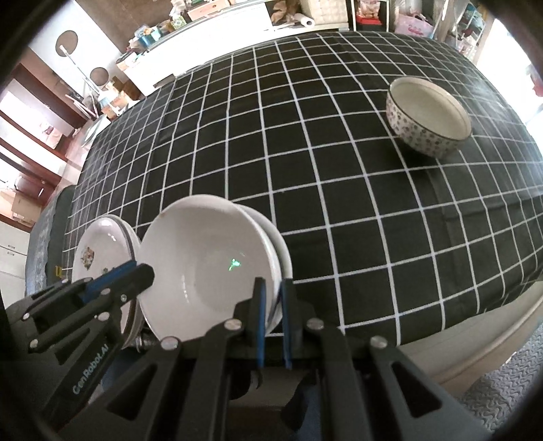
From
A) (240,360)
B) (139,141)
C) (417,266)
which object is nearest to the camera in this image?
(240,360)

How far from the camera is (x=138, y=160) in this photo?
1.051 feet

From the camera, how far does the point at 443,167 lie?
18.4 centimetres

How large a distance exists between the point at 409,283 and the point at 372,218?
7.7 centimetres

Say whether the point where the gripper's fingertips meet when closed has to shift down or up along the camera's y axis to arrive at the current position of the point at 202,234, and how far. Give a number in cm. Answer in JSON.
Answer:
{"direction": "up", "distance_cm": 3.3}

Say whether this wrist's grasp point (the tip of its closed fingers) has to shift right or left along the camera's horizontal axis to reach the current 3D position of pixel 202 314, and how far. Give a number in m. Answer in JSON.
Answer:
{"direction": "left", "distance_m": 0.060}

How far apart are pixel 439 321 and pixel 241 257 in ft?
0.68

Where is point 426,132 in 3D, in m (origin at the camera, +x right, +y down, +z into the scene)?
(0.151, -0.095, 0.144)

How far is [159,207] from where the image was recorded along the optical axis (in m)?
0.27

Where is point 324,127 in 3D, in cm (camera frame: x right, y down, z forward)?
(6.7, -13.2, 23.8)

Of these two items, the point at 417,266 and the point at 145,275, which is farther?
the point at 417,266

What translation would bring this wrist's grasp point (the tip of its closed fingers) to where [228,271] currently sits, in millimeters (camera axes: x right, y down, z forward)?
(-36, -3, 33)

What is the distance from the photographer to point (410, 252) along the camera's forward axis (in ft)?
0.57

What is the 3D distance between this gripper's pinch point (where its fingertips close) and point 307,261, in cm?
7.7

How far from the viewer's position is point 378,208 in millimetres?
194

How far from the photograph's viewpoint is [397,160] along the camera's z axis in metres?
0.20

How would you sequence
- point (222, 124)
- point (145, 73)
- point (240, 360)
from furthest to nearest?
point (145, 73)
point (222, 124)
point (240, 360)

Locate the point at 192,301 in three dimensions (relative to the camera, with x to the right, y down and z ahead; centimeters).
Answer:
(-6.9, 6.2, 16.4)

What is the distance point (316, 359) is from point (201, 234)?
126 mm

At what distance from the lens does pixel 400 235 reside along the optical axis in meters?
0.18

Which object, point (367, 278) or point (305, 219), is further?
point (305, 219)

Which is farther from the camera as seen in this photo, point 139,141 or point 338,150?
point 139,141

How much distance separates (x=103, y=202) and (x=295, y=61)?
47.4 centimetres

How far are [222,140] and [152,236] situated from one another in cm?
18.2

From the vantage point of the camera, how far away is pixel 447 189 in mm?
177

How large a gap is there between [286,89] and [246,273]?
284 millimetres

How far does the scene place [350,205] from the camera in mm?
203
